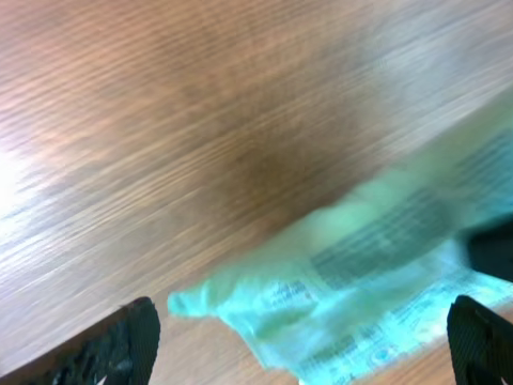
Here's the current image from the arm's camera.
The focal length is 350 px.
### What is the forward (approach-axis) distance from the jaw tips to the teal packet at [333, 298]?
13 millimetres

